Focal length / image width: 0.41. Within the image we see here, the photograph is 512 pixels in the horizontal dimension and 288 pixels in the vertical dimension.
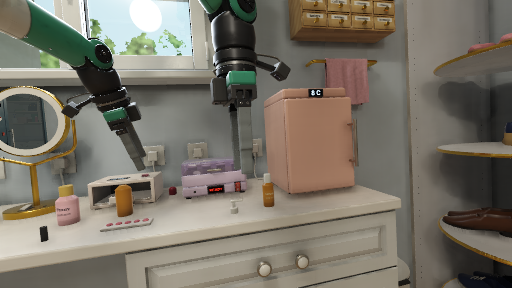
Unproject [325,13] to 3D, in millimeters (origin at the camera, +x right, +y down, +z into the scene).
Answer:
(301, -565, 956)

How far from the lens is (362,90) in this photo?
1.056 metres

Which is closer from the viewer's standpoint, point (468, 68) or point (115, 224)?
point (115, 224)

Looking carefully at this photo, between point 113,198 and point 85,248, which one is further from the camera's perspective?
point 113,198

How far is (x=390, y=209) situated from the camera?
60.9cm

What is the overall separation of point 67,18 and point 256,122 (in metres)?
0.860

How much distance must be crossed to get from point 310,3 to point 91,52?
0.858 meters

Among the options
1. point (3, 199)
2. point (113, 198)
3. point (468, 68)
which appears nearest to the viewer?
point (113, 198)

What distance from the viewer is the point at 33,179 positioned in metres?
0.707

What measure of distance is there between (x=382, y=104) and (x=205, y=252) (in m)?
1.133

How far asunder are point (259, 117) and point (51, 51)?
756 millimetres

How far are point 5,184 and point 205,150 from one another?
2.434 ft

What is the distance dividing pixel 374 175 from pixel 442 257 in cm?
66.2

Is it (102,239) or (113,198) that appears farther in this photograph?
(113,198)

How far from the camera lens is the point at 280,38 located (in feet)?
3.431

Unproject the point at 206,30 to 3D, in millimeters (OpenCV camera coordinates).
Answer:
(-226, -519, 1010)

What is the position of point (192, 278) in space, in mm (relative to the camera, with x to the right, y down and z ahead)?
(-146, 308, 506)

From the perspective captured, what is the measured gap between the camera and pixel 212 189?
752 mm

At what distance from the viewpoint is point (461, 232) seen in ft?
3.287

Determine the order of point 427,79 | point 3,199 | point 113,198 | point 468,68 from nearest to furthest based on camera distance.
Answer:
point 113,198 < point 3,199 < point 468,68 < point 427,79

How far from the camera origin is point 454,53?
49.19 inches

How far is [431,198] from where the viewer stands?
48.92 inches

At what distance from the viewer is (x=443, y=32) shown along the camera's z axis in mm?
1229
